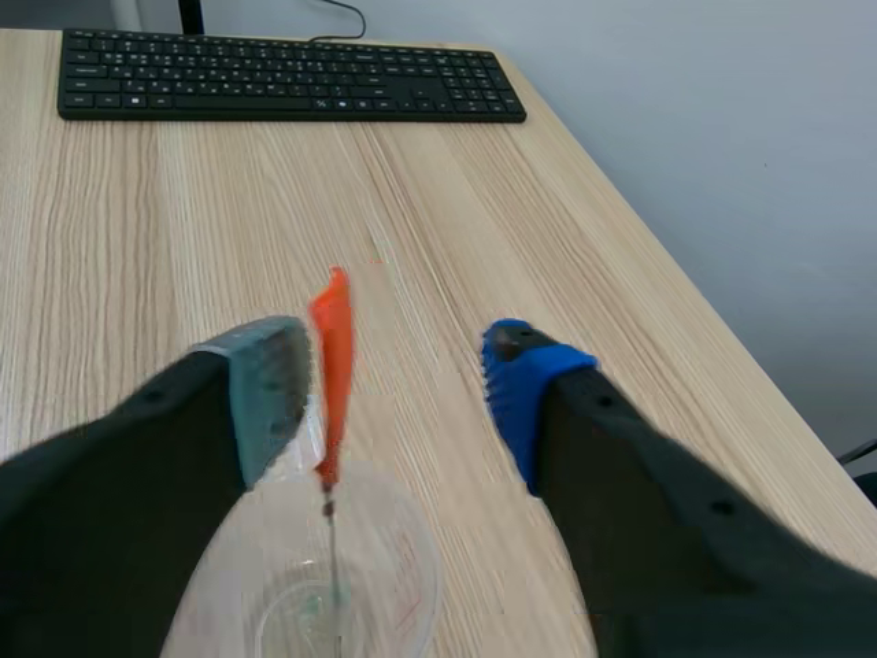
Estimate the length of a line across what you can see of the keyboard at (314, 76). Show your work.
Actual size ≈ 40.7 cm
Edge pixels: (61, 75), (506, 77)
Size in the image = sqrt((506 - 61)^2 + (77 - 75)^2) = 445 px
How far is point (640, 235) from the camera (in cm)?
47.6
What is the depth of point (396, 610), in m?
0.25
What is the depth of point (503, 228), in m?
0.44
